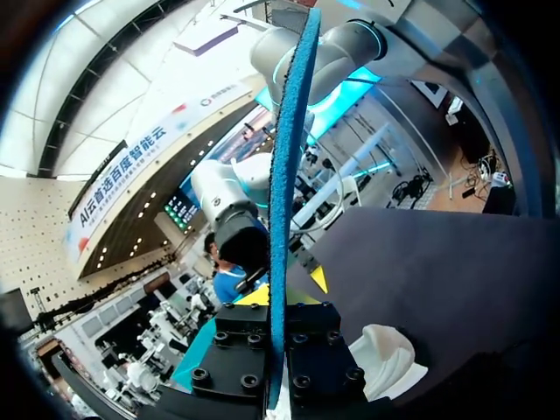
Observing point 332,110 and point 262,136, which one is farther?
point 262,136

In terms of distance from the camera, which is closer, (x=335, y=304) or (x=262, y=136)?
(x=335, y=304)

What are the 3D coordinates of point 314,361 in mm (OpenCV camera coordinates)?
(14, 55, 52)

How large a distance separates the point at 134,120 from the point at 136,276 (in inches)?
239.71

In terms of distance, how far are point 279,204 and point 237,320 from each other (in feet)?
0.178

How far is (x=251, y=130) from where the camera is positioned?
273.77 inches

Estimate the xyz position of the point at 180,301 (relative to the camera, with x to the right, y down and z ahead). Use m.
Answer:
(-3.101, 2.767, 4.833)

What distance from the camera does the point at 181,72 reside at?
4264 millimetres

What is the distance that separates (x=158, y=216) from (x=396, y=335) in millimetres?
8923

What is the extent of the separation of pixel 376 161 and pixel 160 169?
7.194 metres

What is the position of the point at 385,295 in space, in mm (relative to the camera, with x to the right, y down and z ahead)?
(222, 167, 310)

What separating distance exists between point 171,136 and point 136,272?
5.816 metres

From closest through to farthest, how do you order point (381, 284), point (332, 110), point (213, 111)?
point (381, 284) → point (332, 110) → point (213, 111)

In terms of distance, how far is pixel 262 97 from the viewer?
129.7cm

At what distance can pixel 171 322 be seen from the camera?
418.7 cm

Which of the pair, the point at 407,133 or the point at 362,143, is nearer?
the point at 407,133

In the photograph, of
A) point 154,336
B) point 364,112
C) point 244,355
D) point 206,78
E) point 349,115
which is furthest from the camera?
point 206,78

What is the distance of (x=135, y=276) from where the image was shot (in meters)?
5.586

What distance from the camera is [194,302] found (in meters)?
4.504

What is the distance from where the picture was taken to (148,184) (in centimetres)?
578.6

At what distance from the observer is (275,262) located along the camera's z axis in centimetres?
6.8

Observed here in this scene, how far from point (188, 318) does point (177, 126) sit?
23.024 feet

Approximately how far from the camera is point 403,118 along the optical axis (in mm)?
1218
